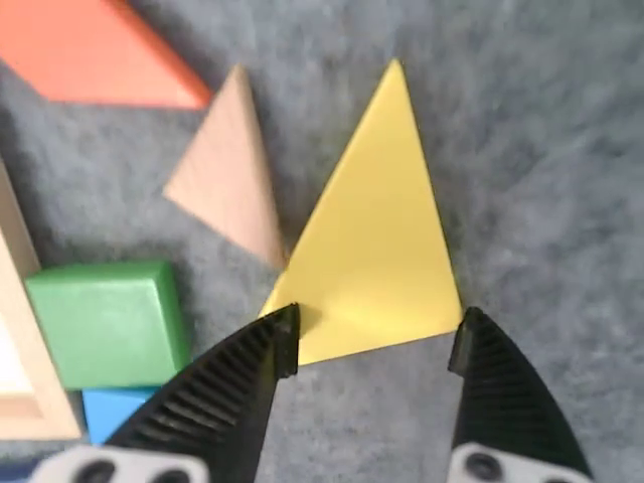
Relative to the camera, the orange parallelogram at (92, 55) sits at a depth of 0.094 m.
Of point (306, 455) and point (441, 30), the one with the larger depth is point (306, 455).
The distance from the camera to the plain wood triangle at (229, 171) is 0.104 m.
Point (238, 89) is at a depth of 0.095 m.
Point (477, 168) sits 0.101 m from the camera.
